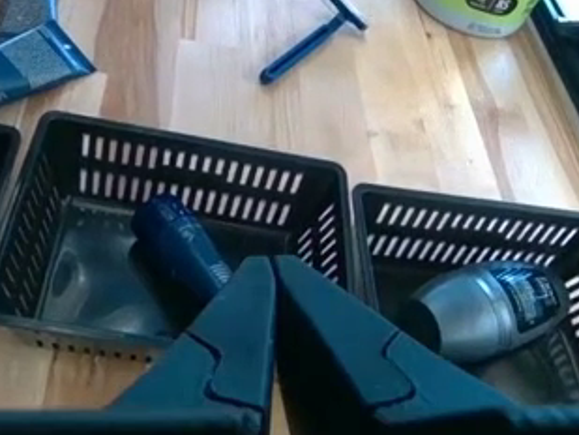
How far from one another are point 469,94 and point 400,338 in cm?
42.5

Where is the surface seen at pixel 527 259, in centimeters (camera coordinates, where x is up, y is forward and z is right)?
(-2.3, 35.9, 13.2)

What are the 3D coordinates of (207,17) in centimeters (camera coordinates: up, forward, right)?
(14.8, 43.9, -6.1)

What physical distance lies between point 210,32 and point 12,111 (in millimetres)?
157

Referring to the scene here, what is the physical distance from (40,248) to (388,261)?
0.186 metres

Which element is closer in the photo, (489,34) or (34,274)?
(34,274)

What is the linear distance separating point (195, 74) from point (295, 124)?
7.5cm

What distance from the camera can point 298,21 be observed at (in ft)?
1.528

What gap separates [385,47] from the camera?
47.6 centimetres

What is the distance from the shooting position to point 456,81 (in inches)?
18.68

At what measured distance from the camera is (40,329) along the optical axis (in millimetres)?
224

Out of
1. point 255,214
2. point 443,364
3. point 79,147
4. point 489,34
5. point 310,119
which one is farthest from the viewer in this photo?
point 489,34

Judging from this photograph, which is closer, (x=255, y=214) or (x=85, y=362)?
(x=85, y=362)

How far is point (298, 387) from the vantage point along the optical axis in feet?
0.281

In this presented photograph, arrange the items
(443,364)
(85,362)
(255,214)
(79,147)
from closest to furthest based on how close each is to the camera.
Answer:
(443,364) < (85,362) < (79,147) < (255,214)

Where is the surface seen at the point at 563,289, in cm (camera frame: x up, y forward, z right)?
(-3.8, 35.0, 14.6)

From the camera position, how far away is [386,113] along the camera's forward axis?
431 millimetres

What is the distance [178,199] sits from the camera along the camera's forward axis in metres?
0.322

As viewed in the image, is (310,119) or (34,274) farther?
(310,119)

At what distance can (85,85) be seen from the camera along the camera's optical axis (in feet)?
1.204

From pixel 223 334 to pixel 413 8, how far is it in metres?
0.497

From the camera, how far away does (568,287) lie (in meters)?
0.365

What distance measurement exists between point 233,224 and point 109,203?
0.068m
